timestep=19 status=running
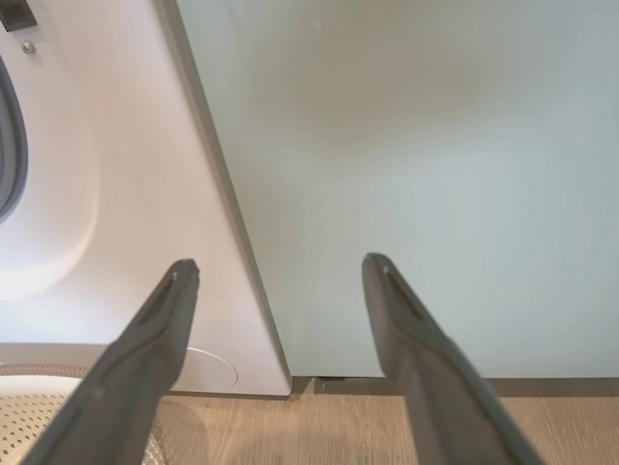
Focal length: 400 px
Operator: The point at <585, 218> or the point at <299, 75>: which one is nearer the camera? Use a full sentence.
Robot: The point at <585, 218> and the point at <299, 75> differ in depth, and the closer of them is the point at <299, 75>.
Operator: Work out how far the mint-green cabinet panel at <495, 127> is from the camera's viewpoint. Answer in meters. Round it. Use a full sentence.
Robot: The mint-green cabinet panel at <495, 127> appears at a camera distance of 0.25 m.
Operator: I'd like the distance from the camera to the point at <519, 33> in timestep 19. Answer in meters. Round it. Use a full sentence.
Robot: The point at <519, 33> in timestep 19 is at a depth of 0.21 m.
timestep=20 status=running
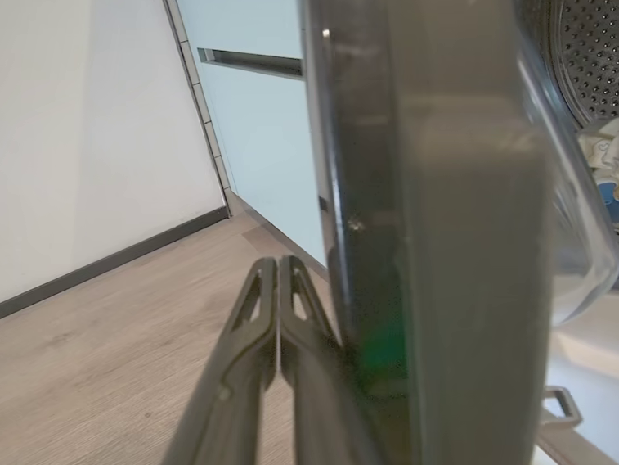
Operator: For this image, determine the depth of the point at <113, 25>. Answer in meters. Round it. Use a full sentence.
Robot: The camera sees the point at <113, 25> at a depth of 0.87 m.
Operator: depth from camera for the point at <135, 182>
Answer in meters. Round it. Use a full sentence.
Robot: From where the picture was taken, the point at <135, 182> is about 1.08 m away.
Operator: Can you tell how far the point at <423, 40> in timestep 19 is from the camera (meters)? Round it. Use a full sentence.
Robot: Seen from the camera, the point at <423, 40> in timestep 19 lies at a depth of 0.22 m.
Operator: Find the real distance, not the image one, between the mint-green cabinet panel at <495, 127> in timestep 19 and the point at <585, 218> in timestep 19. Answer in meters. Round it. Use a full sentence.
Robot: In the real scene, the mint-green cabinet panel at <495, 127> in timestep 19 and the point at <585, 218> in timestep 19 are separated by 0.10 m, point to point.
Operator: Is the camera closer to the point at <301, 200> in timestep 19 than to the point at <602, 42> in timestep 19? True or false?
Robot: false
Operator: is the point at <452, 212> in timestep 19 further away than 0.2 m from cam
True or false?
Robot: true
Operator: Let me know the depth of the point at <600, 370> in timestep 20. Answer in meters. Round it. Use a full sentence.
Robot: By my estimate, the point at <600, 370> in timestep 20 is 0.36 m from the camera.
